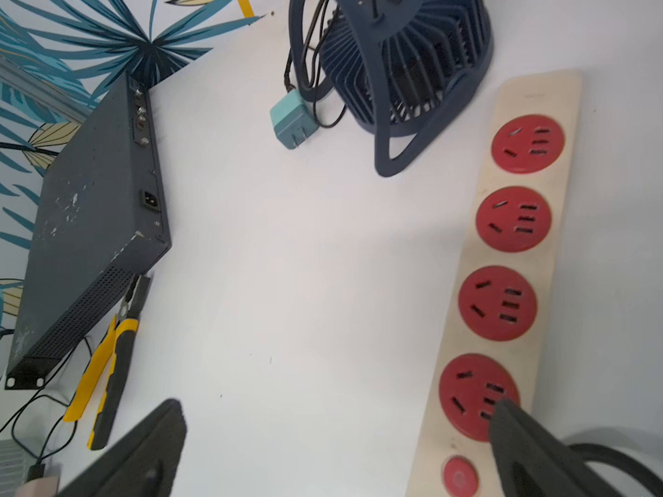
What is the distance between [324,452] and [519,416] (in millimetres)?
170

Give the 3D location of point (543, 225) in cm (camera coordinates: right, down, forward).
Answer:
(11.3, -1.2, 16.7)

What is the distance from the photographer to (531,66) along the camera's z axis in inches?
8.92

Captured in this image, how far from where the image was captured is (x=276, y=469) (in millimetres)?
234

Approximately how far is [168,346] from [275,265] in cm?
15.4

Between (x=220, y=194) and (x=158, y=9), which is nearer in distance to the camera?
(x=220, y=194)

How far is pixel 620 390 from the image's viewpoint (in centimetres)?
15.3

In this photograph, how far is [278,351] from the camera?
26.5cm

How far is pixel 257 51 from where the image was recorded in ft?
1.475

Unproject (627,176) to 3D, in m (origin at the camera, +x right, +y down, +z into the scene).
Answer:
(0.170, -0.039, 0.177)

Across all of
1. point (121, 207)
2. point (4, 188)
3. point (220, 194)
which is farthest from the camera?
point (4, 188)

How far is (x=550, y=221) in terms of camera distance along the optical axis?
166mm

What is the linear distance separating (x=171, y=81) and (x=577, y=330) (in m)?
0.690

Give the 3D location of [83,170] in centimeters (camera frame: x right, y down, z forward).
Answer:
(-43.6, -12.9, 55.3)

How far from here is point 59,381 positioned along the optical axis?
44.4 cm

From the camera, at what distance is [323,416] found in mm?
227

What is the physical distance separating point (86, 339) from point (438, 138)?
0.505 meters

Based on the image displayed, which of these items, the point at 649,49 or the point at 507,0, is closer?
the point at 649,49

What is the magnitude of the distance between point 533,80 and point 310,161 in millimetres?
195

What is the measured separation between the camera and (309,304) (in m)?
0.264

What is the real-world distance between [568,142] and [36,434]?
64.9 centimetres

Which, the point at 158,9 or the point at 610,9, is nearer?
the point at 610,9

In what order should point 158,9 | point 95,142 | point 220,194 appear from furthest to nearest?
point 95,142 → point 158,9 → point 220,194
